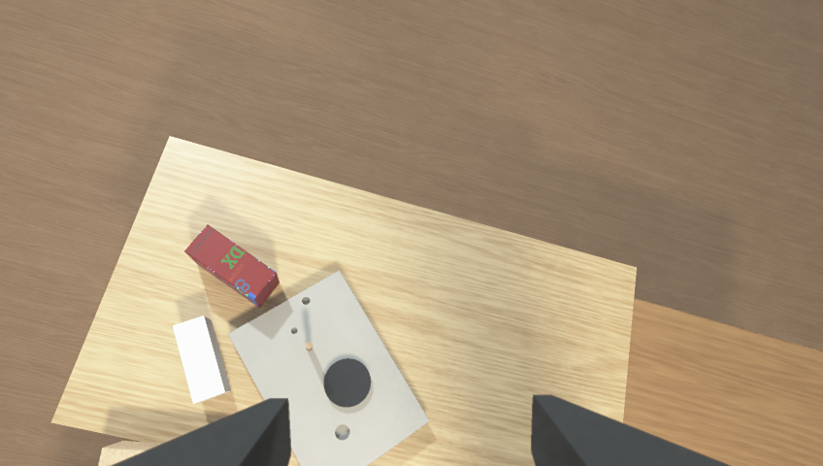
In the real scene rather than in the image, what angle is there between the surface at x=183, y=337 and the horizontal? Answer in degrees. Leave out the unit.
0
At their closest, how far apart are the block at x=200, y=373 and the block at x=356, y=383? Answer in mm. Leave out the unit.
13
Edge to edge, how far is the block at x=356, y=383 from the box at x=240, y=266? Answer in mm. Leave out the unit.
9
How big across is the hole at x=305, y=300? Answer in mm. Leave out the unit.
8
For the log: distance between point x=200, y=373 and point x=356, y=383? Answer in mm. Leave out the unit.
143
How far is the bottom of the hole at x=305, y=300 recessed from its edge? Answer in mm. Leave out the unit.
6
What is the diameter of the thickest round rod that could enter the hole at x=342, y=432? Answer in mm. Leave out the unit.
14
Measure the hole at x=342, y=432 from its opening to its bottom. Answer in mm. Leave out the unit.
8
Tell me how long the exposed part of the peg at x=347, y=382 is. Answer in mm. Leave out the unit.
6
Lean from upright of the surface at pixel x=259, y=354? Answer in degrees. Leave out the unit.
90
